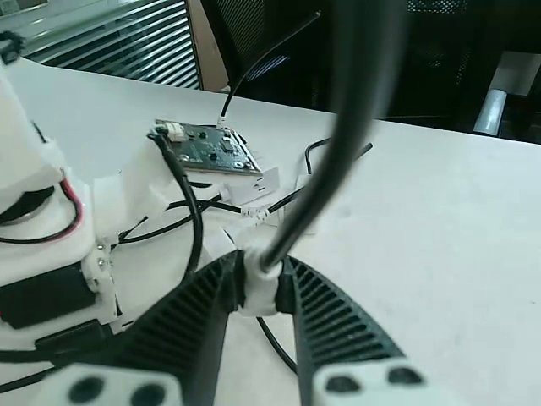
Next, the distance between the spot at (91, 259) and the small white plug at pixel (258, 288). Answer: ~0.068 m
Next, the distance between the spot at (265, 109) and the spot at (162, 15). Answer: ~0.731 m
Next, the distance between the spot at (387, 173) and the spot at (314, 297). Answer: ~0.291 m
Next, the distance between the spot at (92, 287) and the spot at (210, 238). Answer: ~0.127 m
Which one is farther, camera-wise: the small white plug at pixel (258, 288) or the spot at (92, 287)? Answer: The spot at (92, 287), I'd say.
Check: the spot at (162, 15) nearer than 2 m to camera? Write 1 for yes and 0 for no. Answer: 1
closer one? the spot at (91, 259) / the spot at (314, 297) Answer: The spot at (314, 297), by the look of it.
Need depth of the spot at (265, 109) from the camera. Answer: Approximately 0.481 m.
